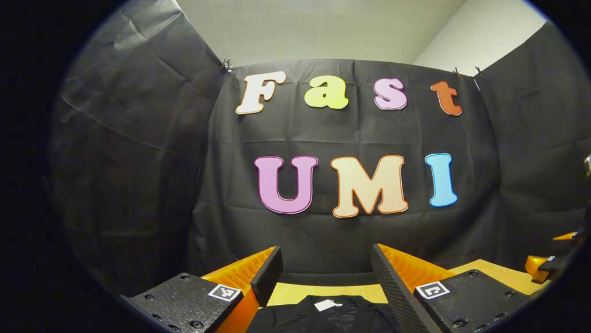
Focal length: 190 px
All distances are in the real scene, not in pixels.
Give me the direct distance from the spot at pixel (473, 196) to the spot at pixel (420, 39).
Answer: 2267 millimetres or so.
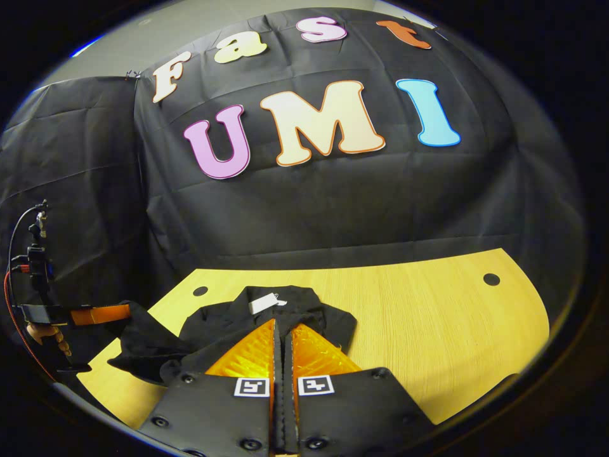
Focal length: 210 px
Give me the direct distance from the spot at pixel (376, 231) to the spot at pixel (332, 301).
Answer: 355 millimetres or so.
